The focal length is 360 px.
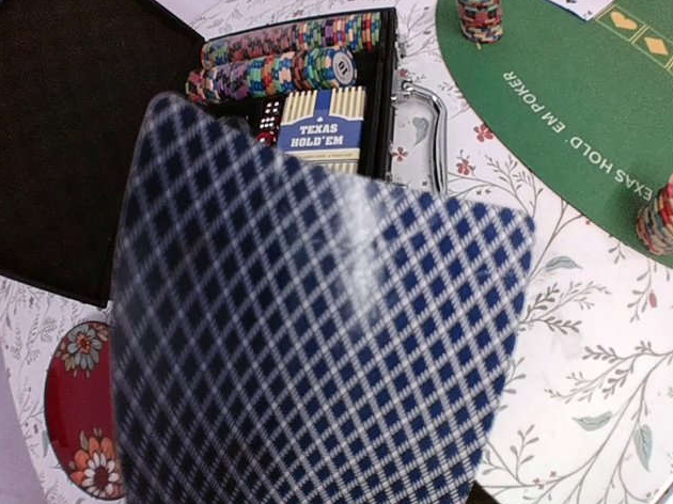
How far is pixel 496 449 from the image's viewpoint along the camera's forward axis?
0.183m

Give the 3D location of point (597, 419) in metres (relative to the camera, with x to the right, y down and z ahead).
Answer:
(0.162, 0.104, 0.169)

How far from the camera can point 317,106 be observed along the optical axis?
26.0cm

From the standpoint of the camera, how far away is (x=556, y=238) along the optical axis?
0.697 ft

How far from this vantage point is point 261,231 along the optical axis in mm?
49

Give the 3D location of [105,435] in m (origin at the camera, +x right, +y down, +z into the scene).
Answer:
(-0.200, 0.160, 0.244)

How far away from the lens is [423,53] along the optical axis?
11.42 inches

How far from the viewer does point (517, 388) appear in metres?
0.192

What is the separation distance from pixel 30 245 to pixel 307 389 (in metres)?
0.271

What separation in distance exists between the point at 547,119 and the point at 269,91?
226 mm

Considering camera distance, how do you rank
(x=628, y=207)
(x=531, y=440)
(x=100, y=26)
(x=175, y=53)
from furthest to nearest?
(x=175, y=53)
(x=100, y=26)
(x=628, y=207)
(x=531, y=440)

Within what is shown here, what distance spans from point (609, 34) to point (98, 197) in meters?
0.496

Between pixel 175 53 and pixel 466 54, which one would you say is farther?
pixel 175 53

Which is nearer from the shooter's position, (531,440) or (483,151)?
(531,440)

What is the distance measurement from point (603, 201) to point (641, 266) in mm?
54

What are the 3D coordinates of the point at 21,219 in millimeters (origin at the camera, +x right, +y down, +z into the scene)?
(-232, -23, 198)

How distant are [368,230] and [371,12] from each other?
0.302 m

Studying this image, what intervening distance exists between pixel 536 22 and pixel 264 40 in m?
0.264

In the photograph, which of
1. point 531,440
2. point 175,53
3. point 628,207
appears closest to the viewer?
point 531,440

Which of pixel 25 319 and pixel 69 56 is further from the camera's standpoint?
pixel 25 319

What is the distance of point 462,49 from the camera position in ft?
0.916

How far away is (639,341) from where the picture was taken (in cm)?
17.5

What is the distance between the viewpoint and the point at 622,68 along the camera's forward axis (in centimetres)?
23.1
